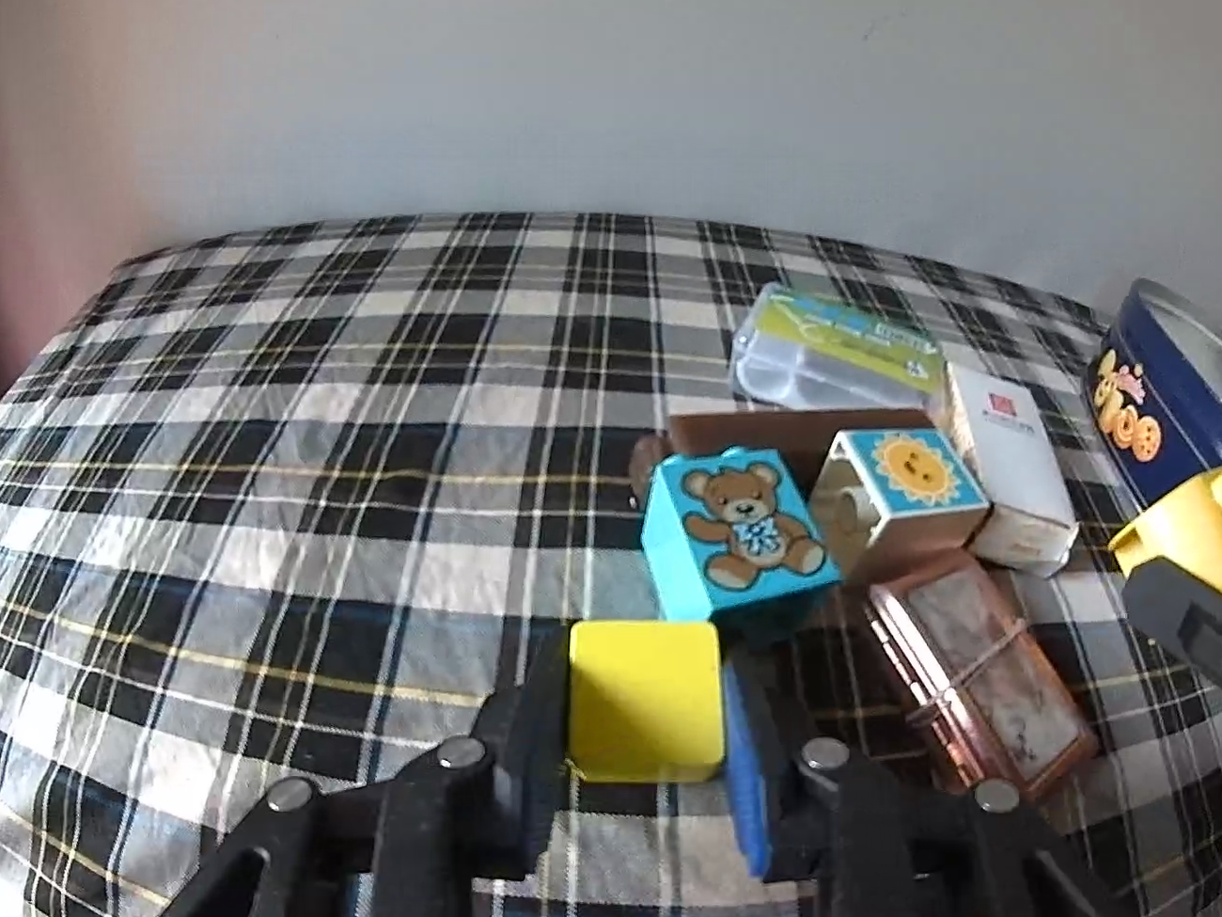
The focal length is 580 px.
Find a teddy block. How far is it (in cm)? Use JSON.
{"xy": [734, 552], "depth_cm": 11.9}
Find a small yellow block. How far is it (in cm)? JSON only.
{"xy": [646, 683], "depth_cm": 10.4}
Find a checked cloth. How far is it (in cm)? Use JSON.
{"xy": [301, 488], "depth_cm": 16.0}
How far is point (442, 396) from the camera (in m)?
0.192
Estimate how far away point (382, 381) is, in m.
0.195
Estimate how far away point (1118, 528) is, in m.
0.183
